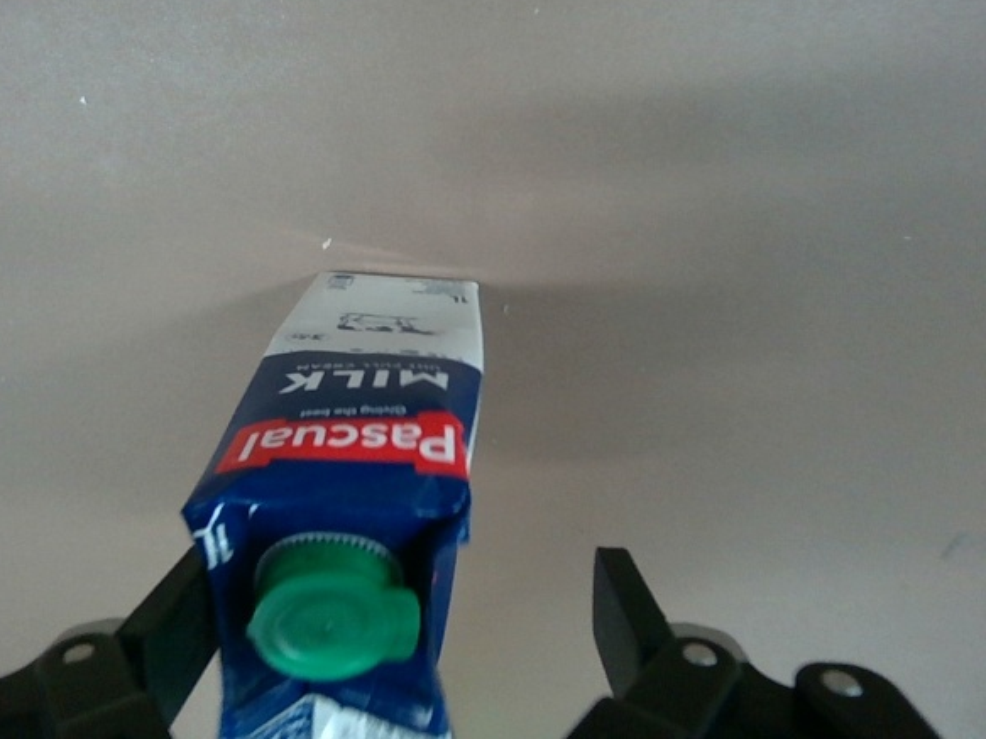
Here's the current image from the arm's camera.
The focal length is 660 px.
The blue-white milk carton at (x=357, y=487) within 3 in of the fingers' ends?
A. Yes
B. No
A. Yes
